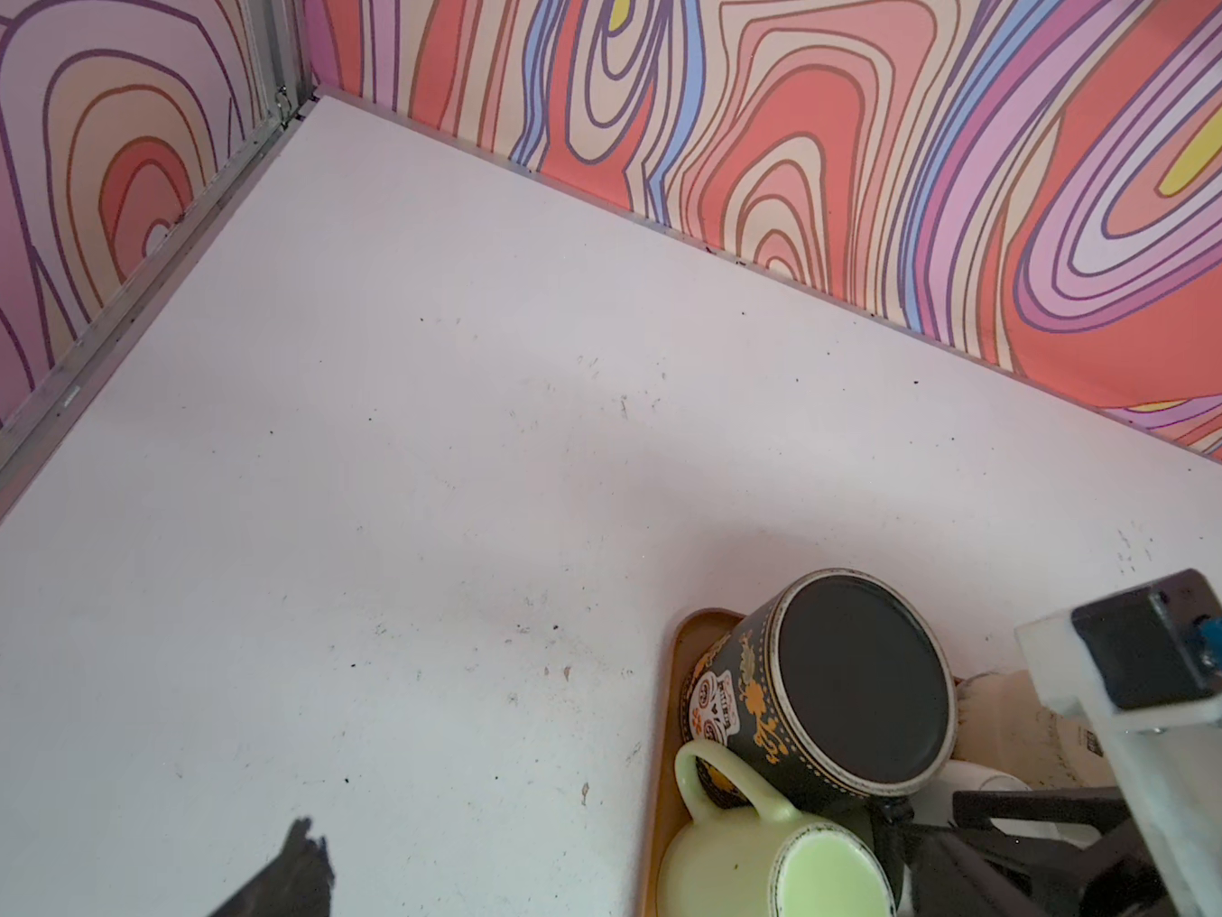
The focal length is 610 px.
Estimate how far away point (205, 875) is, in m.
0.272
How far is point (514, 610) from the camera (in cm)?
36.8
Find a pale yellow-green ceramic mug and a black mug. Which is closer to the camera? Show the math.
Pale yellow-green ceramic mug: at (775, 900), depth ≈ 23.7 cm
Black mug: at (824, 686), depth ≈ 28.1 cm
Comparison: 23.7 < 28.1
Closer: pale yellow-green ceramic mug
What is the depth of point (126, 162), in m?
0.410
